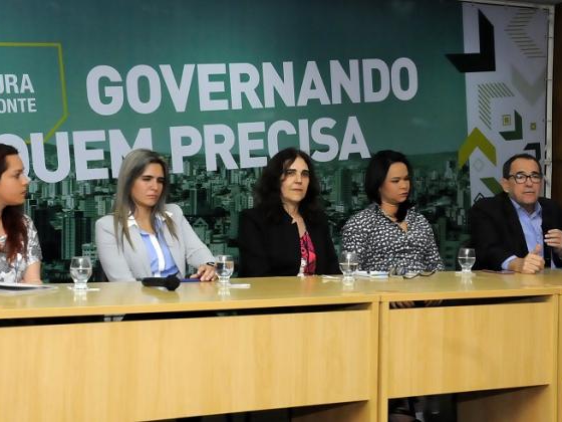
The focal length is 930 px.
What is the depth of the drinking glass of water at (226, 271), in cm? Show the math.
Endpoints: (224, 255), (224, 283)
Physical size ≈ 10.6 cm
Size in pixels = 283 - 255 = 28 px
Distance from the camera = focal length · physical size / size in pixels = 930 · 10.6 / 28 = 352.1 cm
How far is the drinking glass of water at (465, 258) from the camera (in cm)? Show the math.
Endpoints: (466, 247), (466, 273)
Physical size ≈ 11.3 cm
Size in pixels = 273 - 247 = 26 px
Distance from the camera = focal length · physical size / size in pixels = 930 · 11.3 / 26 = 404.2 cm
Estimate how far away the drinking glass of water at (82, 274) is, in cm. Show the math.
Endpoints: (81, 256), (81, 289)
Physical size ≈ 11.4 cm
Size in pixels = 289 - 256 = 33 px
Distance from the camera = focal length · physical size / size in pixels = 930 · 11.4 / 33 = 321.3 cm
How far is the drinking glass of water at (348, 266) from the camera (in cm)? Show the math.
Endpoints: (348, 251), (348, 282)
Physical size ≈ 12.5 cm
Size in pixels = 282 - 251 = 31 px
Distance from the camera = focal length · physical size / size in pixels = 930 · 12.5 / 31 = 375.0 cm
